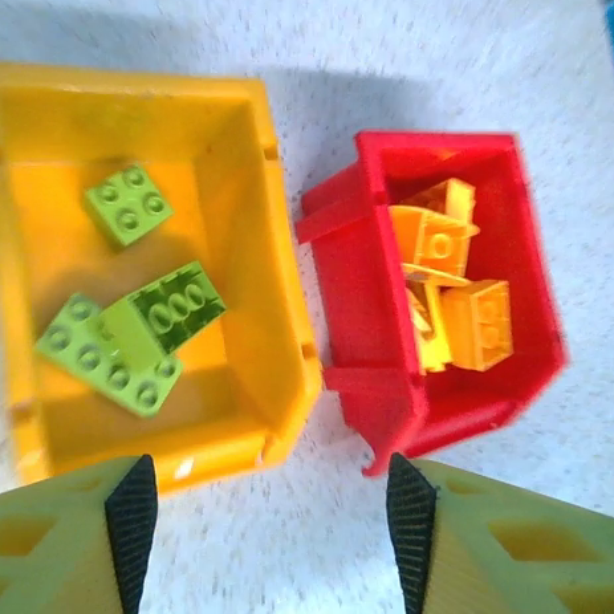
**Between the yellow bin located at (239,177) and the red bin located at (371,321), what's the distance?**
Just about 0.101 m.

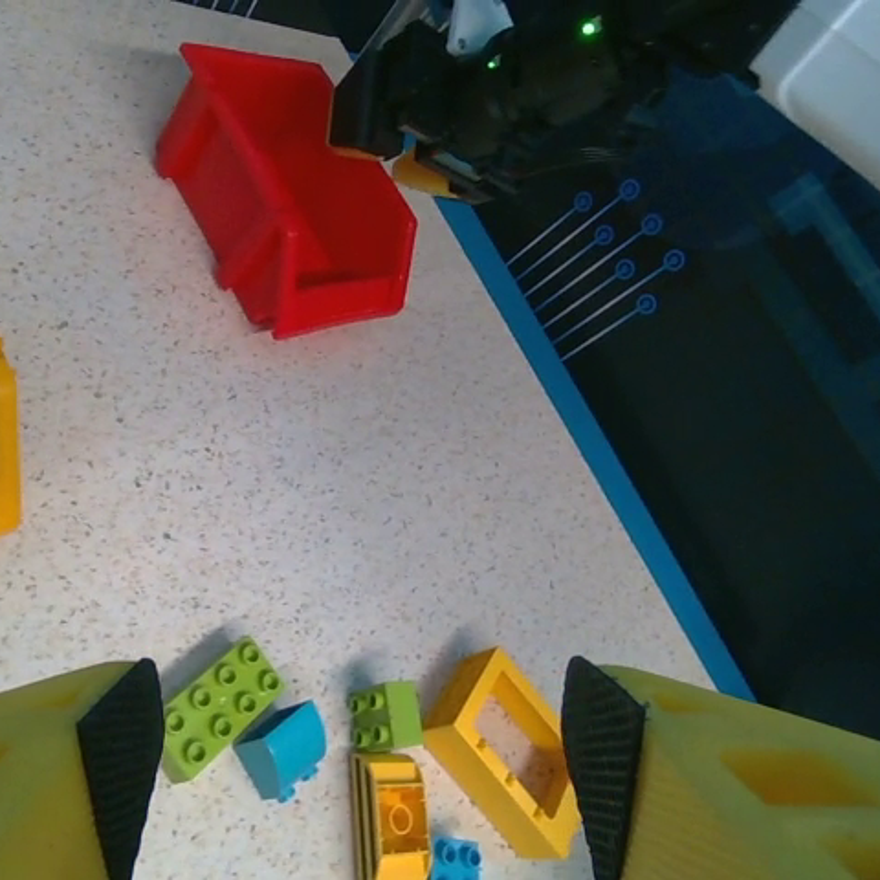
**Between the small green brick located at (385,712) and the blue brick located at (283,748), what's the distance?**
Just about 0.062 m.

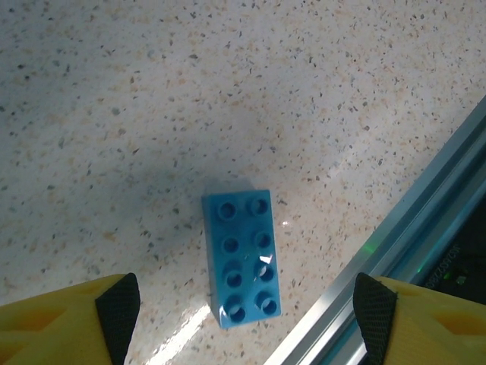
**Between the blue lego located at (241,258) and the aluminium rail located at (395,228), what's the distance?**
Just about 0.117 m.

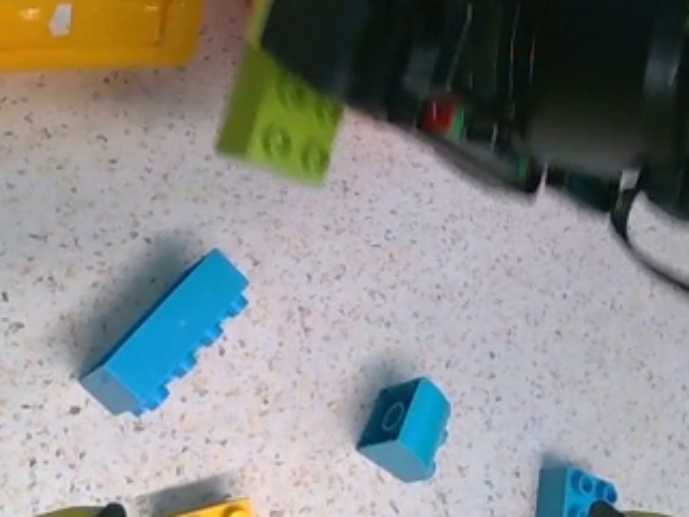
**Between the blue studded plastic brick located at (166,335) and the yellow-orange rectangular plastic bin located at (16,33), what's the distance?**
Just about 0.120 m.

